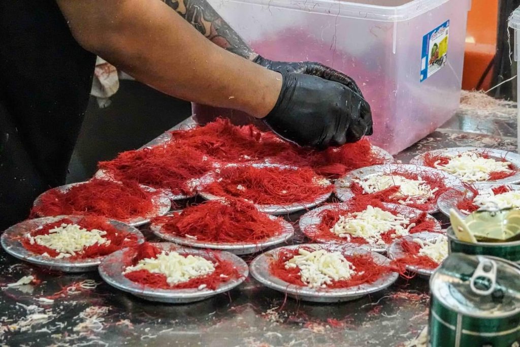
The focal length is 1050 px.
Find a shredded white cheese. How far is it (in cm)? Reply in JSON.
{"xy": [174, 266], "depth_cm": 130.8}
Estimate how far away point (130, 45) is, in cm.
144.6
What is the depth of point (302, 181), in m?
1.578
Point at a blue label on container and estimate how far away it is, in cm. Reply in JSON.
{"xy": [434, 50], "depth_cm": 176.8}
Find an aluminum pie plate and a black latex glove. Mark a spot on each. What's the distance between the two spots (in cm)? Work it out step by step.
Aluminum pie plate: at (168, 295), depth ≈ 126.7 cm
Black latex glove: at (309, 70), depth ≈ 170.6 cm
Difference across the image ≈ 36.8 cm
Depth difference = 170.6 - 126.7 = 43.9 cm
Straight-line distance = √(difference across the image² + depth difference²) = √(36.8² + 43.9²) = 57.3 cm
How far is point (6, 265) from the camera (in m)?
1.387
